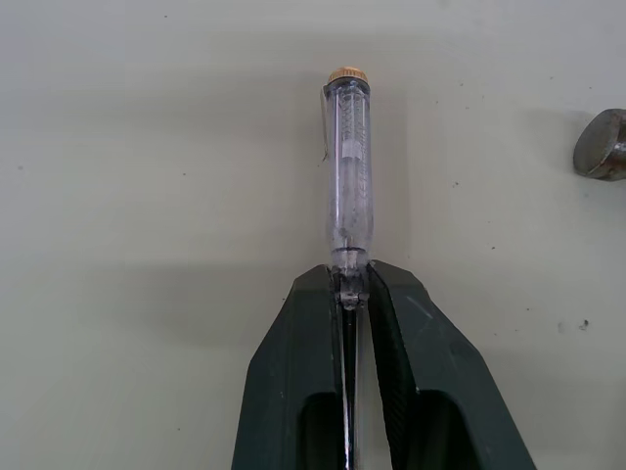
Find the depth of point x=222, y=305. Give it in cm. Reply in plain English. That's 10.1 centimeters.
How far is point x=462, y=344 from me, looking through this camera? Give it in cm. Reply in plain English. Approximately 6.5 centimeters.
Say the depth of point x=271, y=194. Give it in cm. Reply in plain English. 11.0 centimeters from the camera.
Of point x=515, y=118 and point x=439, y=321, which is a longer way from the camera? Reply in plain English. Point x=515, y=118, it's more distant.
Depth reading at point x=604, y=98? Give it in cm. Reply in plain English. Close to 11.8 centimeters.
